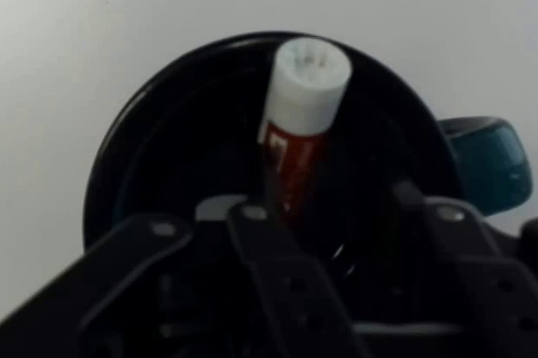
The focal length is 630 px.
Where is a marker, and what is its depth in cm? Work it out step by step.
Position in the image: (301, 100)
Endpoints: (263, 115), (326, 137)
Span in pixels = sqrt((326 - 263)**2 + (137 - 115)**2) = 67 px
Real span ~ 1.6 cm
Depth = focal length * real span / span in pixels = 630 * 1.6 / 67 = 15.0 cm
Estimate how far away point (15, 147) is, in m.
0.261
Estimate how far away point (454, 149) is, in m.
0.177
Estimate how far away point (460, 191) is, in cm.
17.3
